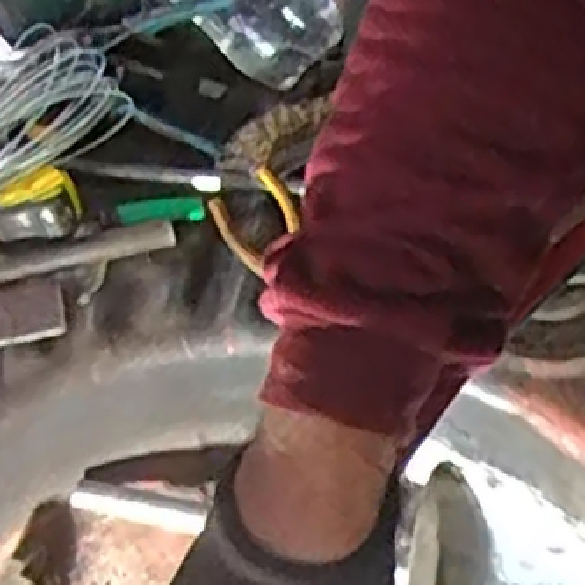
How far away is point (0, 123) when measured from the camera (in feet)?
2.721

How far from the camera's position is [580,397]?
0.708 meters

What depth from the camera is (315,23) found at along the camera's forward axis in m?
0.854

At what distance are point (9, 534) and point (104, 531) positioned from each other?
7.2cm

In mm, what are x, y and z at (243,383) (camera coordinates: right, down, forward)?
(-38, 70, 800)

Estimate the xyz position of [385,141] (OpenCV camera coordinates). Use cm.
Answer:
(3.3, -5.4, 36.6)

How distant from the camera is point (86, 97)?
82.6 centimetres

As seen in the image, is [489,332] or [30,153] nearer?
[489,332]

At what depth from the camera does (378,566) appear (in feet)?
1.330

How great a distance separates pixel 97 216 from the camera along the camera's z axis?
80.3cm

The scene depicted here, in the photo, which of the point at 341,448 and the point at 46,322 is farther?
the point at 46,322

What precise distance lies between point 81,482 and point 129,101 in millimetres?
308

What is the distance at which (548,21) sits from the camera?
0.361m

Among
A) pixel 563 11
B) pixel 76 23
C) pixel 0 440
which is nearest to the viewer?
pixel 563 11

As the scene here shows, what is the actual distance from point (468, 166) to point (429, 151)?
15mm

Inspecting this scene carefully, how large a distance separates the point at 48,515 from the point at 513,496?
1.165ft

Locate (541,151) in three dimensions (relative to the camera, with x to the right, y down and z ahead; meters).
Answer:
(0.089, -0.051, 0.371)

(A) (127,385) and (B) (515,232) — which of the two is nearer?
(B) (515,232)

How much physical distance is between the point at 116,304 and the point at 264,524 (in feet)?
1.377

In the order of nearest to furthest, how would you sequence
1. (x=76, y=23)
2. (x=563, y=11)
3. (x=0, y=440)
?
(x=563, y=11) < (x=0, y=440) < (x=76, y=23)

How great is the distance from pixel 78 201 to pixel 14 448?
19.3 centimetres

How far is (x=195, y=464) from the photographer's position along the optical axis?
0.847 metres

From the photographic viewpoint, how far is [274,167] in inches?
31.55
